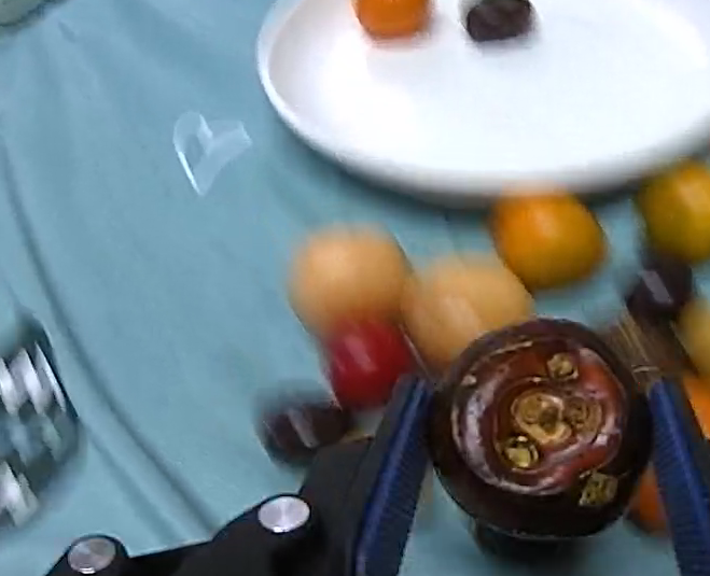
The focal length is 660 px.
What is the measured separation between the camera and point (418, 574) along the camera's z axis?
0.631 ft

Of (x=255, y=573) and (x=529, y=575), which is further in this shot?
(x=529, y=575)

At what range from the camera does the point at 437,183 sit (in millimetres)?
252

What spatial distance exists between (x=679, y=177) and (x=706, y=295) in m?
0.048

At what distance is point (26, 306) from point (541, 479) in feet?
0.880

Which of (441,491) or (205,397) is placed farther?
(205,397)

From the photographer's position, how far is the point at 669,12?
334mm

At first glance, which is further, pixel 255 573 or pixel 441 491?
pixel 441 491

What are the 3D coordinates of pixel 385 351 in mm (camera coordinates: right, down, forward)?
(10, 21, 219)

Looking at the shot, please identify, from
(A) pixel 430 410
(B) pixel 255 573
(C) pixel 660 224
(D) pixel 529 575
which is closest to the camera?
(B) pixel 255 573

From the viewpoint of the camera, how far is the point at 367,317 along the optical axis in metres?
0.230

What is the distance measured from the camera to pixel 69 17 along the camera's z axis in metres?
0.487

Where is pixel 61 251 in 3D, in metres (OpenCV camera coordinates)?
(-0.149, -0.014, 0.311)

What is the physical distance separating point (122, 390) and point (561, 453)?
0.654 ft

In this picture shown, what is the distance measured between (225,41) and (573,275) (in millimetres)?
286

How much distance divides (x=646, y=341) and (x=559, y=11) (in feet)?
0.810

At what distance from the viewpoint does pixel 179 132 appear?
0.354 metres

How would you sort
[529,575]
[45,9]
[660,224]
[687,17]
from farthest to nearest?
1. [45,9]
2. [687,17]
3. [660,224]
4. [529,575]

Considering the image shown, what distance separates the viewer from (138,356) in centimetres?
26.5

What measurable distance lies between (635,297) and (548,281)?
3.3 cm

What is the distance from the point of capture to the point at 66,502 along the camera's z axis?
228 mm

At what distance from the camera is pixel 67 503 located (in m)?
0.228

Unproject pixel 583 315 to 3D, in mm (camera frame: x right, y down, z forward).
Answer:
(85, 11, 239)
